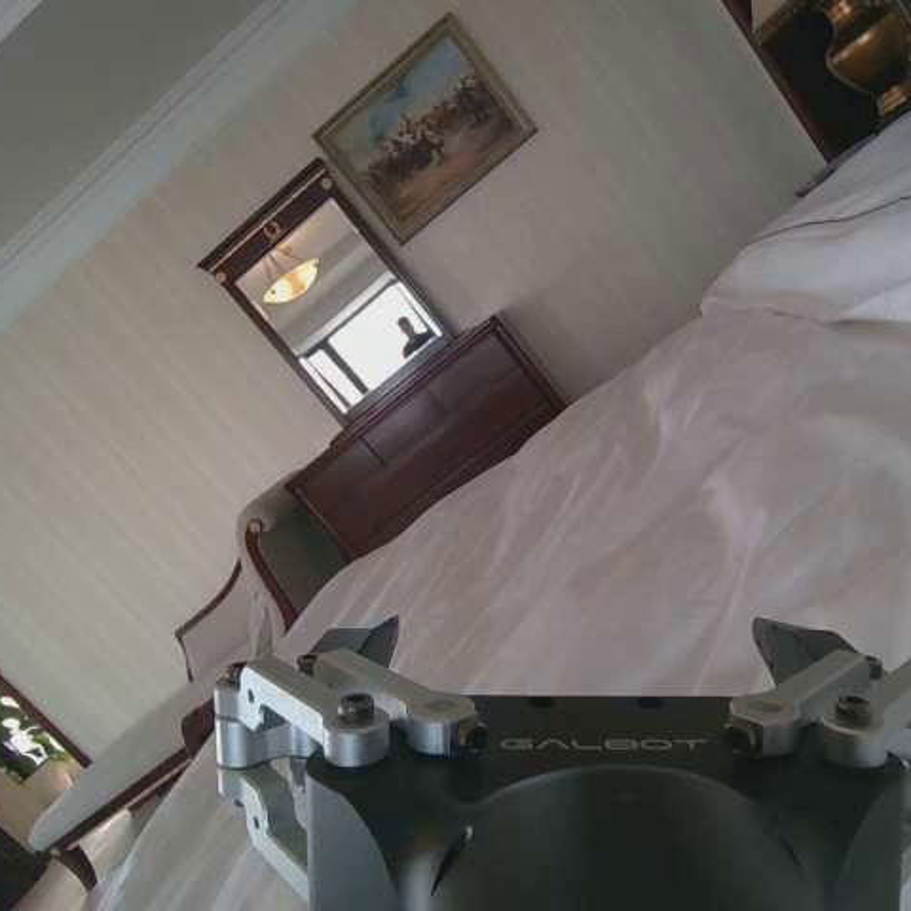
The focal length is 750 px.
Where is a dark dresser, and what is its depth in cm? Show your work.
Pixel: (477, 399)
Edge pixels: (317, 519), (528, 360)
Size in pixels = √((528 - 317)² + (519 - 360)²) = 264 px
True size ≈ 113.6 cm
Distance from the camera = focal length · true size / size in pixels = 750 · 113.6 / 264 = 322.7 cm
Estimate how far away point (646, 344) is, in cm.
348.8
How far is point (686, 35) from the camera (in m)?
3.190
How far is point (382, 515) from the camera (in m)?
3.188
